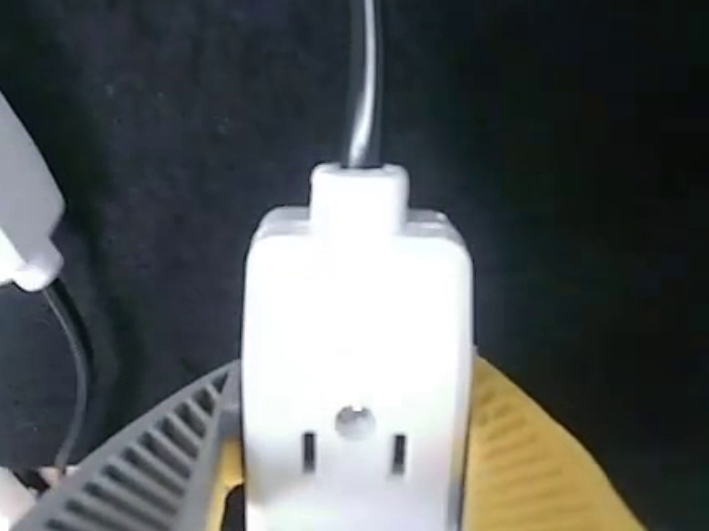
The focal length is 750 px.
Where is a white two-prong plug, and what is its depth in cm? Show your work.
Pixel: (356, 348)
Endpoints: (242, 367), (470, 367)
Size in pixels = 470 - 242 = 228 px
True size ≈ 3.3 cm
Distance = focal length * true size / size in pixels = 750 * 3.3 / 228 = 10.9 cm
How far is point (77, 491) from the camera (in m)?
0.095
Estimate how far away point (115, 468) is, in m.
0.099
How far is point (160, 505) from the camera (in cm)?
9.4
